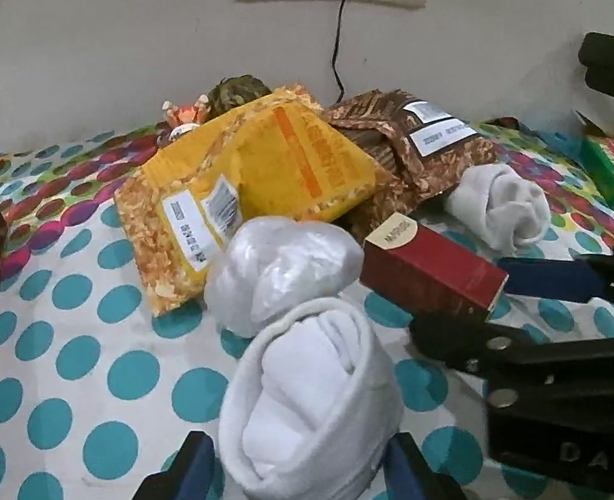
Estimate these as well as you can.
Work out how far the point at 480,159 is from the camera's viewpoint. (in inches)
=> The camera is 8.5 in from the point at 480,159.
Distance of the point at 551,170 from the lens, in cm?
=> Its depth is about 31.0 cm.
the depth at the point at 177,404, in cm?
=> The depth is 13.2 cm.
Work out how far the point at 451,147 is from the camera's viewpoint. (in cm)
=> It's 21.1 cm away.
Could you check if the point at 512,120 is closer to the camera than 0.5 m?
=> yes
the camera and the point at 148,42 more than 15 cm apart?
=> yes
